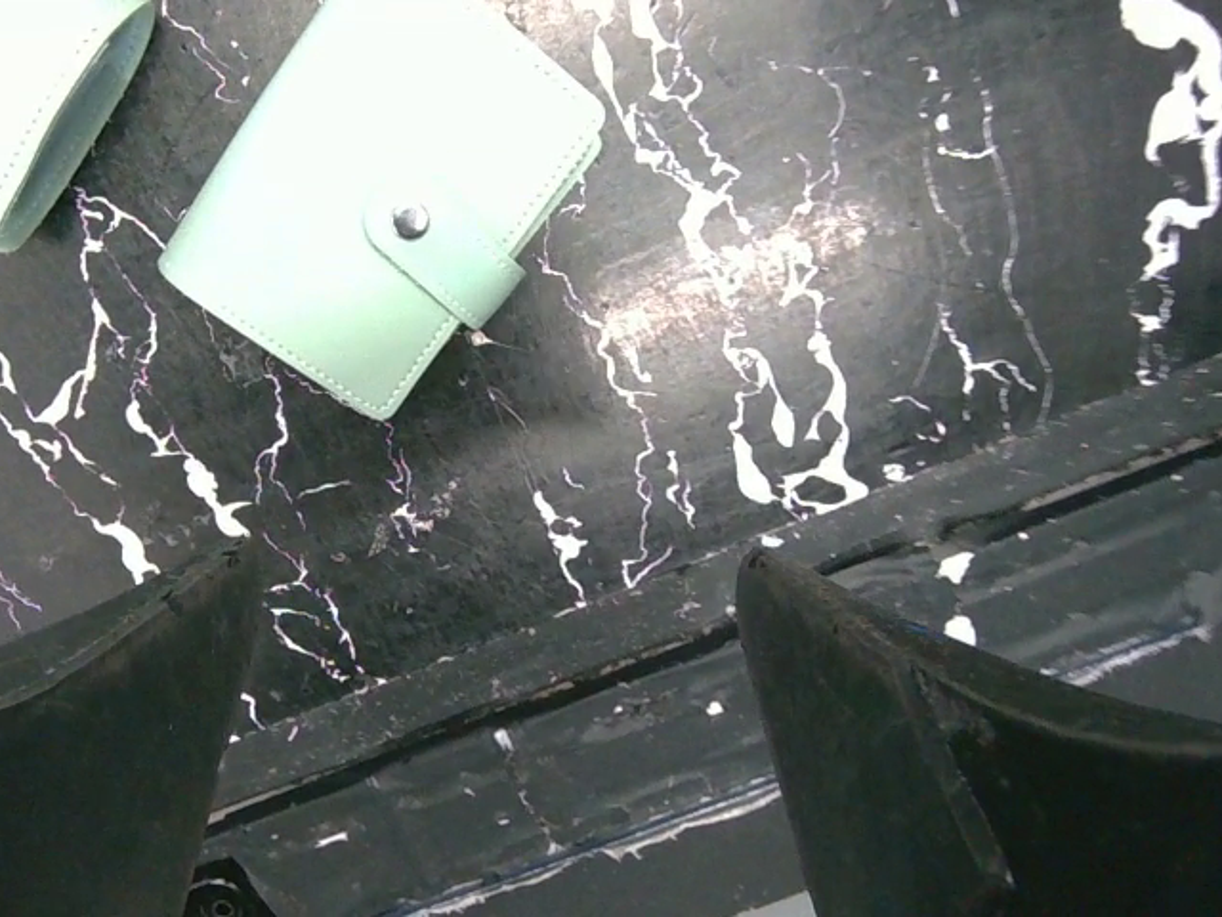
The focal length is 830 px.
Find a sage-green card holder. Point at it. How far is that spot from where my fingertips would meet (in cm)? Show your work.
Where the fingertips would meet: at (494, 565), depth ~ 14.9 cm
Sage-green card holder: at (419, 138), depth ~ 20.9 cm
Ahead = object depth - fingertip depth = 20.9 - 14.9 = 6.0 cm
Right of the fingertips ~ -2.0 cm
Down from the fingertips ~ -10.1 cm
Distance = sqrt(ahead**2 + right**2 + down**2) = sqrt(6.0**2 + (-2.0)**2 + (-10.1)**2) = 11.9 cm
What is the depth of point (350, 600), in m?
0.274
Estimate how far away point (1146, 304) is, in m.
0.255
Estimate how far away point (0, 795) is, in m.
0.074
